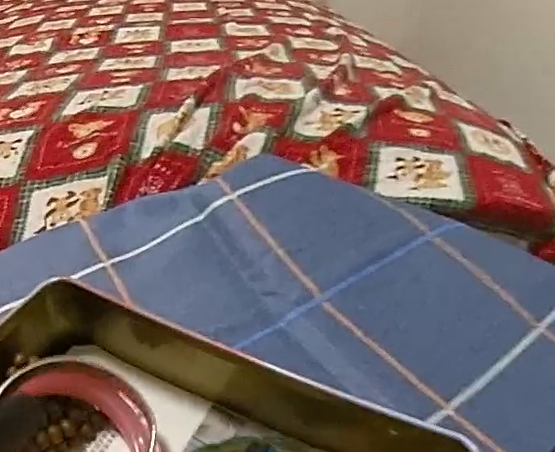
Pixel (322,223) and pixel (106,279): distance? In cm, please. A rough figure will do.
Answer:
It's about 14 cm.
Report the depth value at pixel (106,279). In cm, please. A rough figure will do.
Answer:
Estimated at 28 cm.
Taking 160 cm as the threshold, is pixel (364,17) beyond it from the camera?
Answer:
yep
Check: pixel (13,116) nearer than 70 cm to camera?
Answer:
yep
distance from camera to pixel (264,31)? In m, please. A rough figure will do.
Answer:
Maybe 0.88 m.
